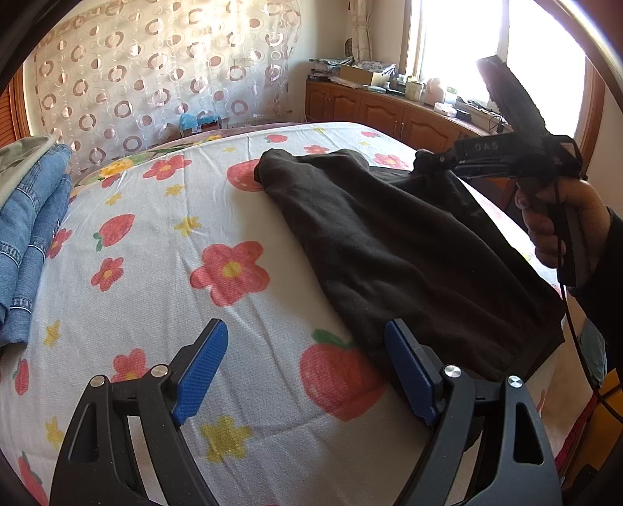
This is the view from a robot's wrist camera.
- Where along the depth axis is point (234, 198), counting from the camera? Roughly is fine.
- 20 cm
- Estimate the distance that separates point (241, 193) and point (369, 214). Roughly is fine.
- 11 cm
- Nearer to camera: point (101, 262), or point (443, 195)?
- point (101, 262)
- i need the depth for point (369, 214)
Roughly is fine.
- 17 cm
